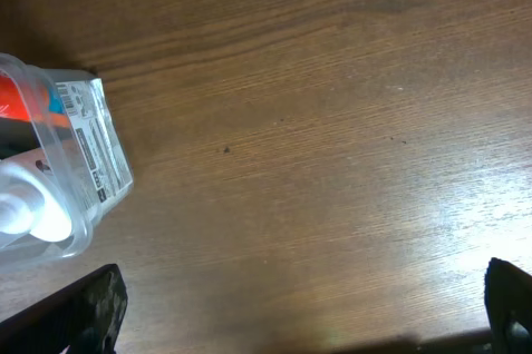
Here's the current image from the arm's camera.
### Robot, how far are your fingertips from the label at <105, 158>, in millimeters?
231 mm

### left or right for the container at <83, 151>
Left

### So how far away from us is the container at <83, 151> in this picture, in millimeters?
249 mm

